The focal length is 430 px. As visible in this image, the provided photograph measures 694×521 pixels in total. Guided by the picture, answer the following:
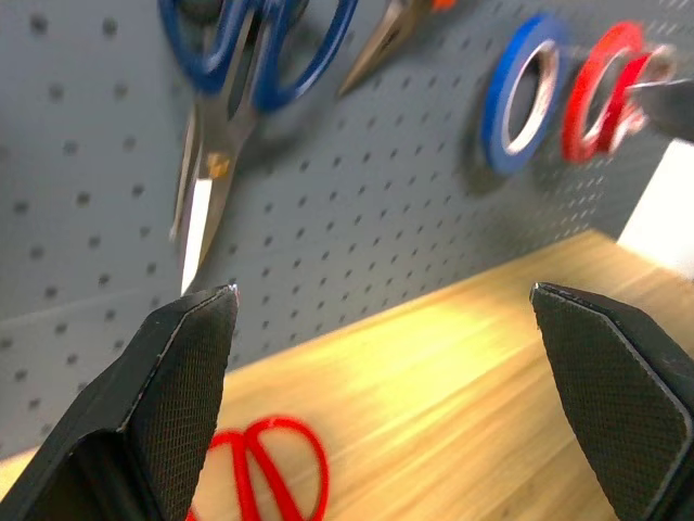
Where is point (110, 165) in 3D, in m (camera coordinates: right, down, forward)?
(-0.112, -0.047, 0.199)

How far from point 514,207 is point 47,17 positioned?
0.403m

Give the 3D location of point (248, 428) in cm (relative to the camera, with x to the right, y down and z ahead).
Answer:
(-6.6, 11.1, 28.9)

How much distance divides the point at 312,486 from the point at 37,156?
0.234 m

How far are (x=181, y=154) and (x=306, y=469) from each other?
8.11 inches

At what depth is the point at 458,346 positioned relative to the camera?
37.9cm

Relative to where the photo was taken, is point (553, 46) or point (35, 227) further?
point (553, 46)

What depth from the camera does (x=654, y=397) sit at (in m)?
0.064

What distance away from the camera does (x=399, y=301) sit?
40.9 centimetres

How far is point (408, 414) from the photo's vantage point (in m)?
0.318

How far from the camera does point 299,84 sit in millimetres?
194

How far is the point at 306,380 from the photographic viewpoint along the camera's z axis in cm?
33.3

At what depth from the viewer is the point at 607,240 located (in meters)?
0.576

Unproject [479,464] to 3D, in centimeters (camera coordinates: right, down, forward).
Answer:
(9.2, 13.7, 29.2)

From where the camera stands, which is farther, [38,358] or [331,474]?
[331,474]

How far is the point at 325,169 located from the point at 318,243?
2.25 inches

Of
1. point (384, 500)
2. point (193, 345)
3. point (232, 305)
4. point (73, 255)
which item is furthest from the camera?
point (384, 500)

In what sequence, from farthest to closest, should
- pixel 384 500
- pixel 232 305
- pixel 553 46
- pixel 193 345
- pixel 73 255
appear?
pixel 553 46
pixel 384 500
pixel 73 255
pixel 232 305
pixel 193 345

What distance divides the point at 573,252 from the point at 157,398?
22.59 inches

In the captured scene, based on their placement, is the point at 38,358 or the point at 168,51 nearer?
the point at 168,51

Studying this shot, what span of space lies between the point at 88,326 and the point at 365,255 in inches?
7.77

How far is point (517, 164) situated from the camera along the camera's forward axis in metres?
0.361

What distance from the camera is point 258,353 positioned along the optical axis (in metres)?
0.335
